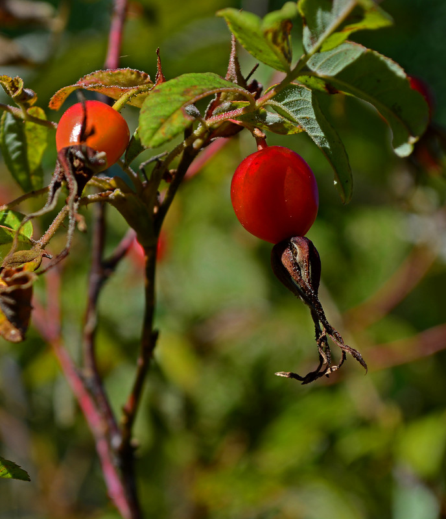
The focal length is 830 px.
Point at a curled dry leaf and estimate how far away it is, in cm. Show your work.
Position in the image: (109, 86)
Edges: (51, 98), (152, 81)
Size in pixels = √((152 − 51)² + (98 − 81)²) = 102 px
Real size ≈ 1.7 cm
Depth = focal length × real size / size in pixels = 830 × 1.7 / 102 = 13.8 cm
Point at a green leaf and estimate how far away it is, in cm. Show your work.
Position in the image: (373, 89)
Edges: (321, 52), (424, 128)
Size in pixels = √((424 − 321)² + (128 − 52)²) = 128 px
Real size ≈ 2.0 cm
Depth = focal length × real size / size in pixels = 830 × 2.0 / 128 = 13.0 cm
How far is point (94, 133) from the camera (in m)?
0.131
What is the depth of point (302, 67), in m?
0.131
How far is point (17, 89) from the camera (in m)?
0.140
